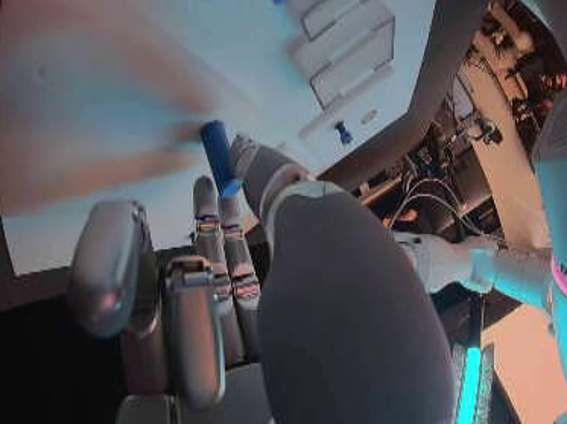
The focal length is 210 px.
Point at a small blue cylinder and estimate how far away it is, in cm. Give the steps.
Location: (213, 136)
Endpoints: (209, 121), (231, 194)
Size in pixels = sqrt((231 - 209)^2 + (194 - 121)^2) = 76 px
Physical size: about 4.6 cm
Depth = focal length * physical size / size in pixels = 210 * 4.6 / 76 = 12.7 cm
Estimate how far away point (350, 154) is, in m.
0.336
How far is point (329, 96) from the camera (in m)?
0.139
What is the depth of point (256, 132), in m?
0.168
